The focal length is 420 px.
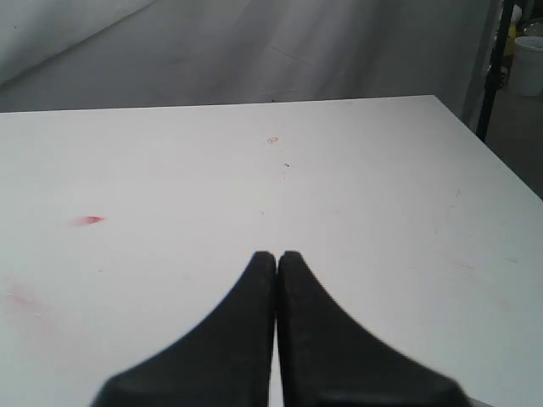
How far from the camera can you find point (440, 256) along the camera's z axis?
37.9cm

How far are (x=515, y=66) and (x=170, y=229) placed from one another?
2.695 meters

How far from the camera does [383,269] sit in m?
0.367

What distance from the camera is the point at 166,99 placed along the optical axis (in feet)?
3.172

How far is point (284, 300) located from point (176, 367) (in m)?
0.037

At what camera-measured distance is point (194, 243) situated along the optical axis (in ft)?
1.307

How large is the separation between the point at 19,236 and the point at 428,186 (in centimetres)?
42.8

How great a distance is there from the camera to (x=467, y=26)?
0.953 meters

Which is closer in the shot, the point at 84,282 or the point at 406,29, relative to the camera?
the point at 84,282

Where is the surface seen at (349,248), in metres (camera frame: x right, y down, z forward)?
(0.074, 0.057, 0.390)

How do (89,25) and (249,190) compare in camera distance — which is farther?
(89,25)

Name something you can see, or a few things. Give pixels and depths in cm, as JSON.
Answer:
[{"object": "dark stand", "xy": [497, 68], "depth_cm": 91.2}, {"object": "white container", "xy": [529, 64], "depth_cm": 241.0}]

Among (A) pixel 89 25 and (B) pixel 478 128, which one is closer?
(A) pixel 89 25

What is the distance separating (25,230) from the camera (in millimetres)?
418

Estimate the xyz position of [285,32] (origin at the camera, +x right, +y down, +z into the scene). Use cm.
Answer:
(3.3, -33.8, 92.1)

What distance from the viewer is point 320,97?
3.321ft

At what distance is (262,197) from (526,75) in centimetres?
257.3

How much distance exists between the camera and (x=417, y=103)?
669 millimetres
